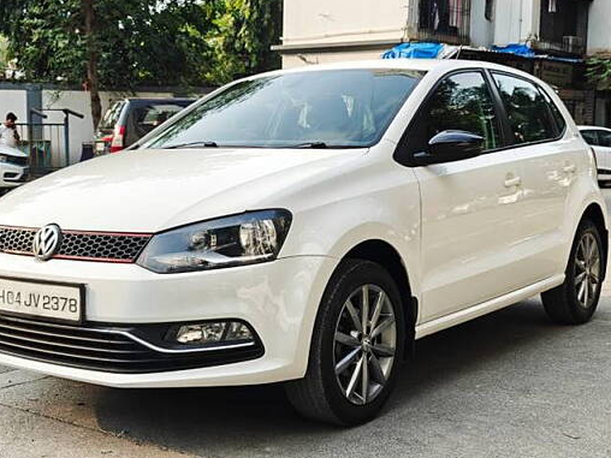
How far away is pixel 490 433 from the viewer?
4.05m

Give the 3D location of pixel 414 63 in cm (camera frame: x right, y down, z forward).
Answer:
(62, -95, 519)

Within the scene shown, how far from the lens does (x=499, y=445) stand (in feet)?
12.8

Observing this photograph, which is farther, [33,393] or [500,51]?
[500,51]

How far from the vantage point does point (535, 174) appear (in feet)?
18.2

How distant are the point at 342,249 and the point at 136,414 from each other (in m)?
1.28

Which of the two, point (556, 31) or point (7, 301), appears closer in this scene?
point (7, 301)

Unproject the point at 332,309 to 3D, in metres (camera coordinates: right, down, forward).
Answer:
(0.12, 0.34, 3.87)

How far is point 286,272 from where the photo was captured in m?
3.67

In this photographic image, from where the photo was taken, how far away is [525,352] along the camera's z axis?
18.3 feet

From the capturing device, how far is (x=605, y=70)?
104ft

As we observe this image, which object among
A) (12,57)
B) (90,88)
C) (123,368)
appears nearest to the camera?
(123,368)

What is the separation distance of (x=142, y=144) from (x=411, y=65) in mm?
1625

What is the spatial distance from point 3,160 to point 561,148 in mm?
13479

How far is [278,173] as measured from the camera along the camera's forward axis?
394 centimetres

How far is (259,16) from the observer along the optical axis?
35.5m

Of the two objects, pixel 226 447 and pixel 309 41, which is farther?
pixel 309 41

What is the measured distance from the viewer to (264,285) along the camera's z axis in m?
3.62

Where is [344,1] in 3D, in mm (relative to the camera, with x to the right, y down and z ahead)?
(1250, -7278, 29020)

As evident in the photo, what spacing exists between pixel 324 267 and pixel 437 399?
119 centimetres

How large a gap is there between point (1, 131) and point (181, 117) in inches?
599

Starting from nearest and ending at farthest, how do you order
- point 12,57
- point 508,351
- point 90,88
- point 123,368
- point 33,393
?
1. point 123,368
2. point 33,393
3. point 508,351
4. point 90,88
5. point 12,57

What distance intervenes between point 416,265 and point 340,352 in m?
0.67
